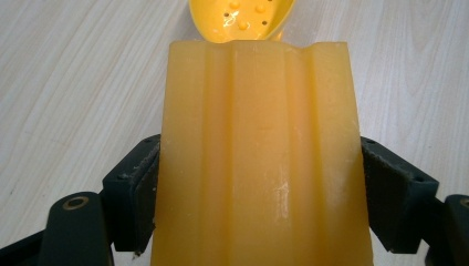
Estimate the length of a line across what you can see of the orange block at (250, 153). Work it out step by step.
Actual span ≈ 6.7 cm
Edge pixels: (160, 153), (361, 153)
Span in pixels = 361 − 160 = 201 px
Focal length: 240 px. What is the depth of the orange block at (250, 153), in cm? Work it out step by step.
Depth = focal length × actual span / span in pixels = 240 × 6.7 / 201 = 8.0 cm
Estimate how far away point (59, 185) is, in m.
0.186
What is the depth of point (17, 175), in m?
0.189
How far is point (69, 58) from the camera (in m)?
0.218
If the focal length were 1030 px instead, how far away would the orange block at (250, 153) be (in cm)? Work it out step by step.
Depth = focal length × actual span / span in pixels = 1030 × 6.7 / 201 = 34.3 cm
